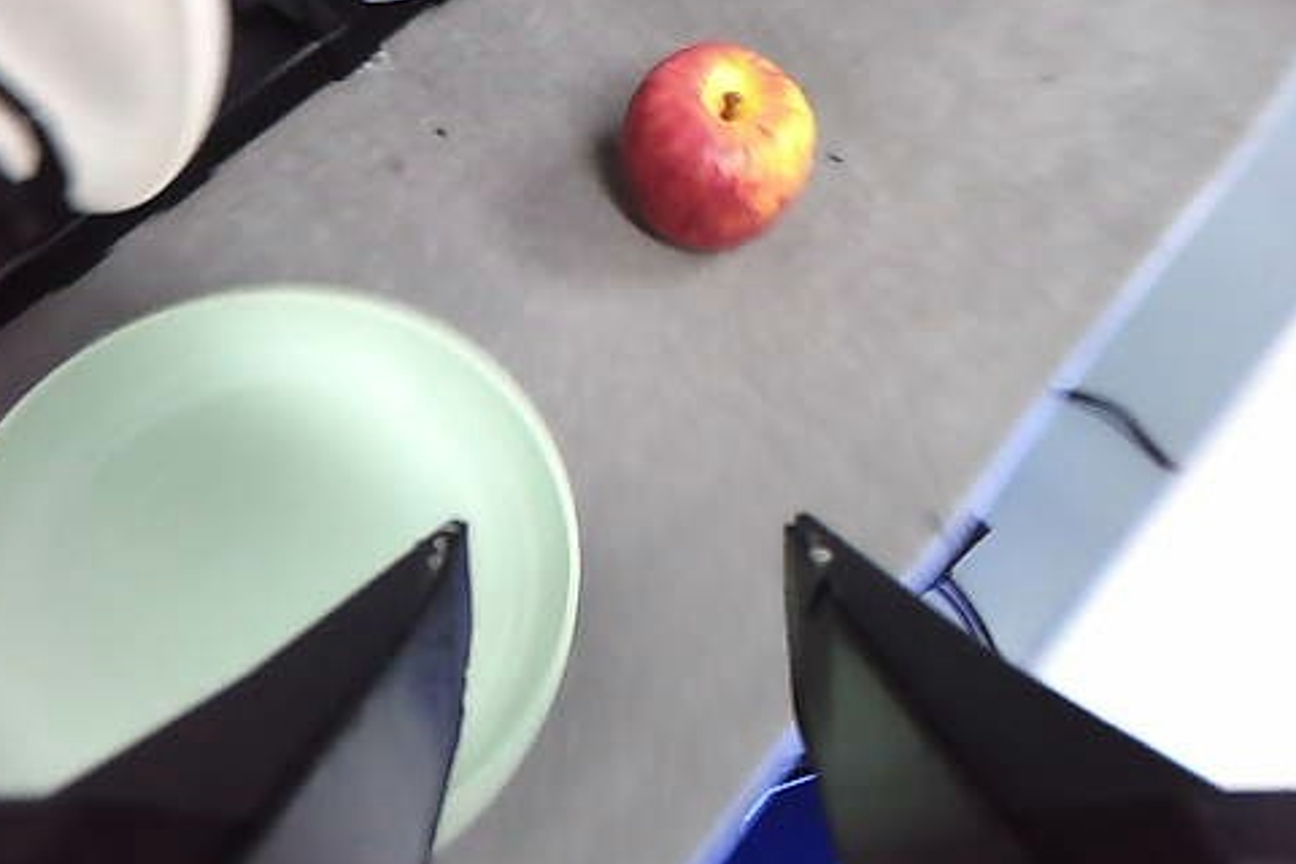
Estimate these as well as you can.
<question>open gripper how much for the apple at pixel [714, 128], in mm?</question>
<answer>71 mm.</answer>
